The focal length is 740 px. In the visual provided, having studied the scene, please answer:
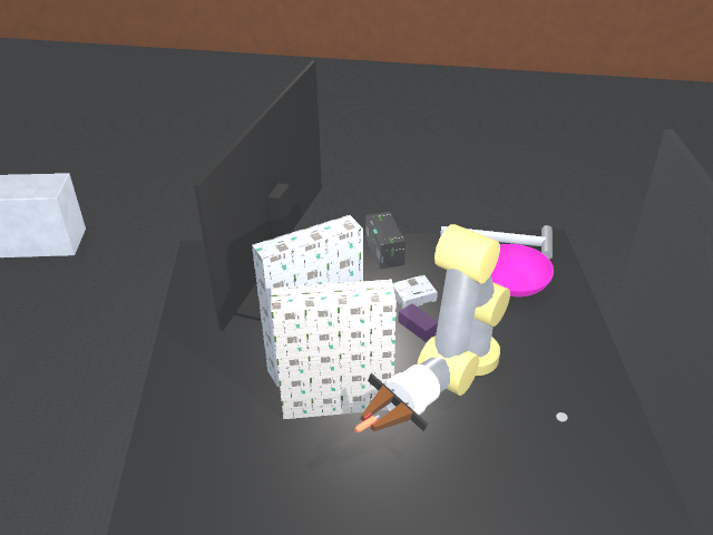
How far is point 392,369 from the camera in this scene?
4.542 ft

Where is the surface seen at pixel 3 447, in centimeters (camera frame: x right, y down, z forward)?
(-107.4, 54.9, 232.2)

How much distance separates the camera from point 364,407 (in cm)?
144.3

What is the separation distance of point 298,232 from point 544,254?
28.48 inches

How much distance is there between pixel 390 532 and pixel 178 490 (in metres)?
0.38

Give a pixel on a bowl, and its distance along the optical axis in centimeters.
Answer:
(521,270), 178.1 centimeters

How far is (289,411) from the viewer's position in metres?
1.43

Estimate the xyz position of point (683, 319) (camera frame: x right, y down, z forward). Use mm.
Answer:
(759, 121, 1692)

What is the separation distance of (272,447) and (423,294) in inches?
19.81

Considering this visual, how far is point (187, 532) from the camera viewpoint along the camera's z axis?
4.130 ft

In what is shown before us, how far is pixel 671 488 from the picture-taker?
130.1cm

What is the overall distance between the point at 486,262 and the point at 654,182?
79.1 centimetres

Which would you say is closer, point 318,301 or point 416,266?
point 318,301

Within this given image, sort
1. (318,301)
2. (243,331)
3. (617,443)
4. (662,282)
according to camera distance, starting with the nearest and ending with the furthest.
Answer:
(318,301), (617,443), (243,331), (662,282)

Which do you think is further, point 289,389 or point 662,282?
point 662,282

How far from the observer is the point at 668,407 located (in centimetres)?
178.5

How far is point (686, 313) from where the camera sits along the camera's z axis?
1.68 metres

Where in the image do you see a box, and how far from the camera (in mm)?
[418, 322], 1601 mm

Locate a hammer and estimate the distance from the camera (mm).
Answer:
(521,239), 1852 mm

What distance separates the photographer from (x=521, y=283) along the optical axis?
5.719 feet
